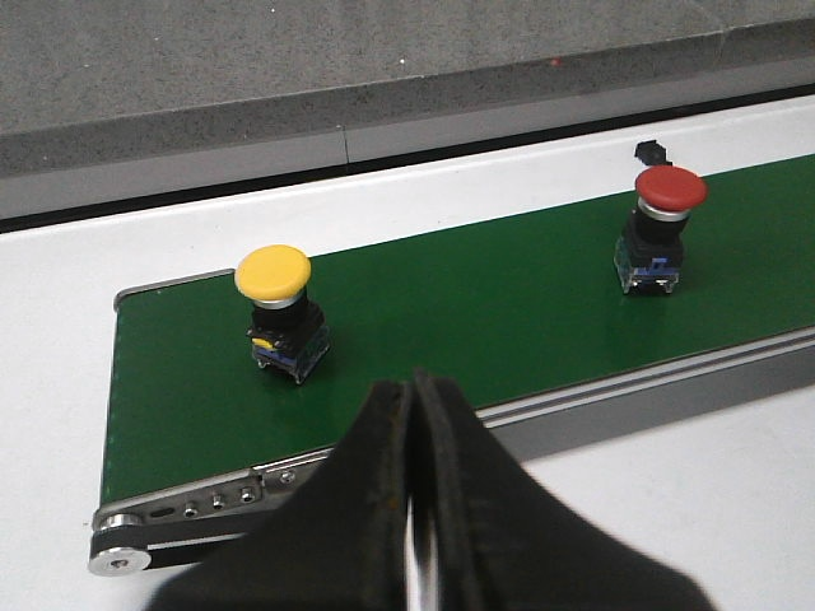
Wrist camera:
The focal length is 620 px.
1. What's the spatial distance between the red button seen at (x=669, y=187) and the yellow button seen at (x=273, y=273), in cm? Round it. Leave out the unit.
22
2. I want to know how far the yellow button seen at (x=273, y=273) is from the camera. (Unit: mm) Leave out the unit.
310
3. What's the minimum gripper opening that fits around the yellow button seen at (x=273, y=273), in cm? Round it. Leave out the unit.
4
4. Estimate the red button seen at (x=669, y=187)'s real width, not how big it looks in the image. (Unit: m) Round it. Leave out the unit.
0.04
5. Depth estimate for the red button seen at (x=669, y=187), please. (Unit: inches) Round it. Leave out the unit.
14
